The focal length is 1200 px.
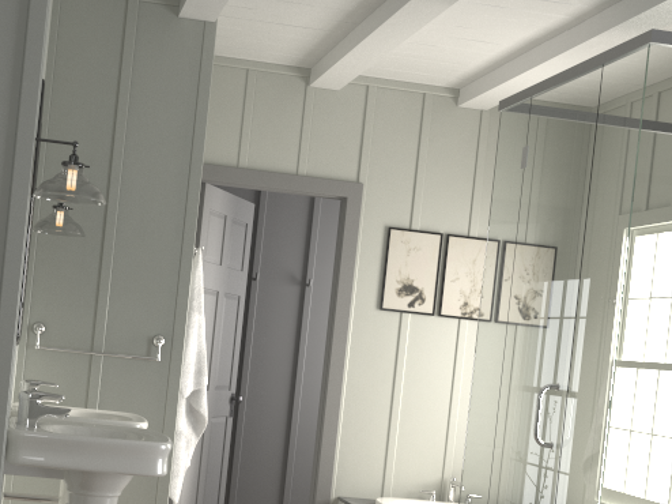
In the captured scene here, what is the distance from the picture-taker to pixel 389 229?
6766 mm

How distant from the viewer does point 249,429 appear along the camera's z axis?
7.84 metres

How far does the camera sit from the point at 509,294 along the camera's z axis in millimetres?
4825

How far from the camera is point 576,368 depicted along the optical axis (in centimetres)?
418

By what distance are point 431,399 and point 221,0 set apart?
2.67m

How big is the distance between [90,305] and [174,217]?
1.83ft

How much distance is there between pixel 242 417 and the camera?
308 inches

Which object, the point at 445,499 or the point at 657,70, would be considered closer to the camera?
the point at 657,70

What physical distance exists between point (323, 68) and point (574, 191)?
235cm

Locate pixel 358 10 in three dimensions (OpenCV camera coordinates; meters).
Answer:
(0.09, -1.07, 5.55)

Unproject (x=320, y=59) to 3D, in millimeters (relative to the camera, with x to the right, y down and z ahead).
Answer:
(-89, -1009, 6500)

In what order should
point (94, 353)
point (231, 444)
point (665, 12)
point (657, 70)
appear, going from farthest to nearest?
point (231, 444) → point (94, 353) → point (665, 12) → point (657, 70)

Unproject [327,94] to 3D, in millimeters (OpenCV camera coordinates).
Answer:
(-55, -855, 6739)

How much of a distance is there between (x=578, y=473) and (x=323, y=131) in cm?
313

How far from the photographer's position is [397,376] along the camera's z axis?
6.74 m

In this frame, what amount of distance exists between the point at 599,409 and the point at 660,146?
33.7 inches

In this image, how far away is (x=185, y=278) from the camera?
215 inches

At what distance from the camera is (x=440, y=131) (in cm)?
689

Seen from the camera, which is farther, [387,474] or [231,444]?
[231,444]

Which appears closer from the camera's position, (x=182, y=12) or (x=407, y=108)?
(x=182, y=12)

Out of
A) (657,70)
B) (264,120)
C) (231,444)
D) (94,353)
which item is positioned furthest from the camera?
(231,444)

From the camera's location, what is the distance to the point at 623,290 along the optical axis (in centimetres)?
395

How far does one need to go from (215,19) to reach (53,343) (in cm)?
163
